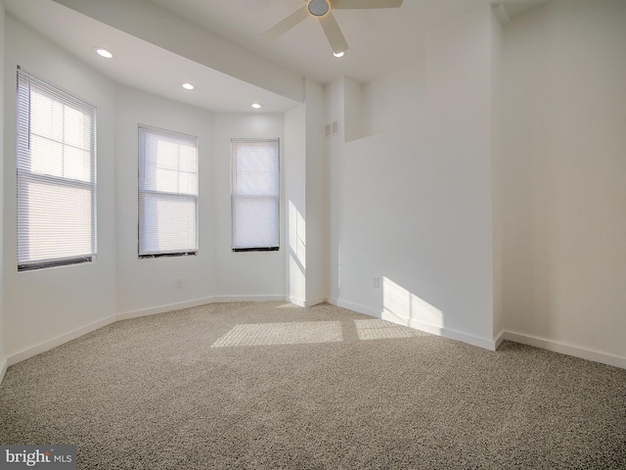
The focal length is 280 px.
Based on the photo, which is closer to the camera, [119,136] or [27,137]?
[27,137]

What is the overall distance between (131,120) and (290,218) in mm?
2353

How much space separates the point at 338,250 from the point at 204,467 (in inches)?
117

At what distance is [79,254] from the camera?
2.98 metres

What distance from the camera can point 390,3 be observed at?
6.93 ft

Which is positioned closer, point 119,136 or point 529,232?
point 529,232

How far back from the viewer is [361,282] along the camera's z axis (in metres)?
3.75

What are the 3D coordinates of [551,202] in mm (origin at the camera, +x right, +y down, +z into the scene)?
(2141, -295, 2549)

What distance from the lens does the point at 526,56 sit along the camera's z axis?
8.68 ft

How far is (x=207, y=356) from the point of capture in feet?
8.27

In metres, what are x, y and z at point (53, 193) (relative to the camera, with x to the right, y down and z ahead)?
(-2.49, -0.40, 2.72)

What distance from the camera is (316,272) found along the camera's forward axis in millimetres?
4141

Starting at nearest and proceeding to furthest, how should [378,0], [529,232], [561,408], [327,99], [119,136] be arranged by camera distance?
[561,408], [378,0], [529,232], [119,136], [327,99]

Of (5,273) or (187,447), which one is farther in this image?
(5,273)

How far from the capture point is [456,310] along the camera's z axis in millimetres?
2826

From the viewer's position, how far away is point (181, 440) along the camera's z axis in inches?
59.9

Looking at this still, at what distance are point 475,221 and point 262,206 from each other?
2.86 meters

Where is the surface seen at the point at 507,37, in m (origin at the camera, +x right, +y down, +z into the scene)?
(1.88, -1.91, 2.74)

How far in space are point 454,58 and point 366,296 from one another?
9.11 ft

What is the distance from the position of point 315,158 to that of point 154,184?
219 centimetres

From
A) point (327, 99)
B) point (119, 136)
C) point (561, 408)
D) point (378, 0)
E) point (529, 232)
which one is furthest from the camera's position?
point (327, 99)

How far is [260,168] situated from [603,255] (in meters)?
3.93

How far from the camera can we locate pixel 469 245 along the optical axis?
2.72 meters
